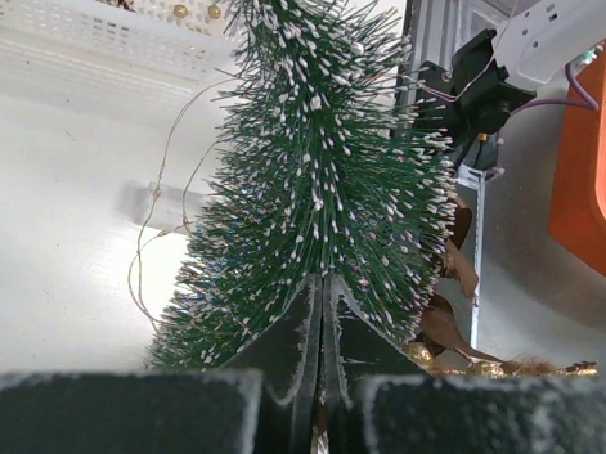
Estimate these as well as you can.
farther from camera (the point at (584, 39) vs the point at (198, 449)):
point at (584, 39)
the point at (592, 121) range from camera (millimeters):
643
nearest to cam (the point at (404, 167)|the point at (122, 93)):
point at (404, 167)
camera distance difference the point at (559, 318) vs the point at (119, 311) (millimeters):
201
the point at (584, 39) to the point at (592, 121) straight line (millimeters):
249
